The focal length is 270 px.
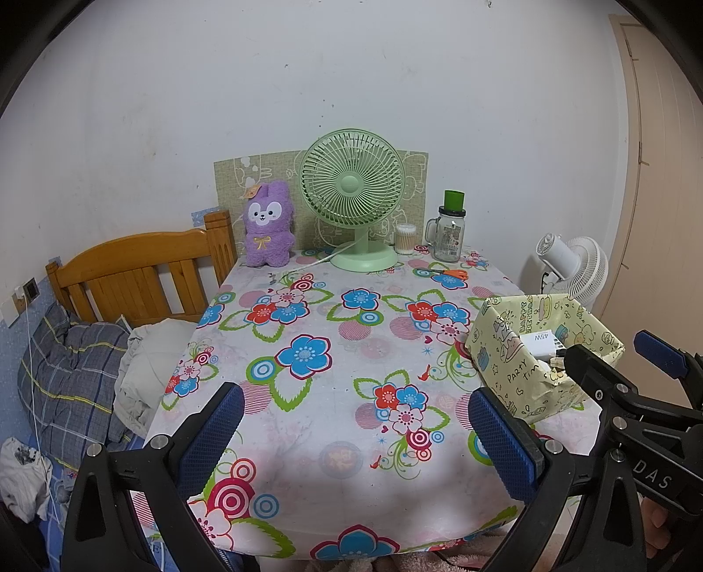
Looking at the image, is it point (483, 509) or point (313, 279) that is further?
point (313, 279)

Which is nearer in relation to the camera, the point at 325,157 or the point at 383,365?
the point at 383,365

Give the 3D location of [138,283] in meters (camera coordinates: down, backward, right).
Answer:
(-0.083, -0.697, -0.732)

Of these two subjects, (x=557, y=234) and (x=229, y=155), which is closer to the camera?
(x=229, y=155)

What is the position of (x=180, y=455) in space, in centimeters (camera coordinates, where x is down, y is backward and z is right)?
(4.5, -6.1, -5.3)

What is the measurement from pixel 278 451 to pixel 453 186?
2.574 ft

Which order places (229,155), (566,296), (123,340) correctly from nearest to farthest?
1. (566,296)
2. (229,155)
3. (123,340)

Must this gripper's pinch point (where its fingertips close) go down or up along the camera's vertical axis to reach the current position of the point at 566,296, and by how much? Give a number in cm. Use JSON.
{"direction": "up", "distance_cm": 5.3}

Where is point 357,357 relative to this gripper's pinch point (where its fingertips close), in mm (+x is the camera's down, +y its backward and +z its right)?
(38, -261, 5)

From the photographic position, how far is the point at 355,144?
0.449 metres

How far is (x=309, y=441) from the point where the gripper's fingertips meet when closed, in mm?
191

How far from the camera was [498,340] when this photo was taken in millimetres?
299

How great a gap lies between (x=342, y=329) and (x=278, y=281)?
0.233 metres

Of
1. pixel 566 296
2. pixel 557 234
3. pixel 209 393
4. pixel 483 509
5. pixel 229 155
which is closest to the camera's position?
pixel 483 509

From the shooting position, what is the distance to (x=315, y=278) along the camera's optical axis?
606 millimetres

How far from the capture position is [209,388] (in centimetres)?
33.1

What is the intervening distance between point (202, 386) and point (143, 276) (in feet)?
2.081

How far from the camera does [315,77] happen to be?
506mm

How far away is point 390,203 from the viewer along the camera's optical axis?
0.526 meters

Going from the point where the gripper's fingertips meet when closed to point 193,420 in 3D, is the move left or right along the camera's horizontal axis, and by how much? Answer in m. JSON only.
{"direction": "left", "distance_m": 0.057}

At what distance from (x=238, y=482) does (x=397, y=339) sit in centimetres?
31.0

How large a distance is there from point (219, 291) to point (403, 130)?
62.7 cm

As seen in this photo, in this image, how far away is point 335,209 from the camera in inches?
20.62

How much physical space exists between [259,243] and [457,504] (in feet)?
2.133

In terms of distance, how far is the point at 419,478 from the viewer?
0.232 meters

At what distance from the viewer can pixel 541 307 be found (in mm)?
353

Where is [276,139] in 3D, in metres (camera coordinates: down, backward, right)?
(-0.440, -0.590, -0.205)
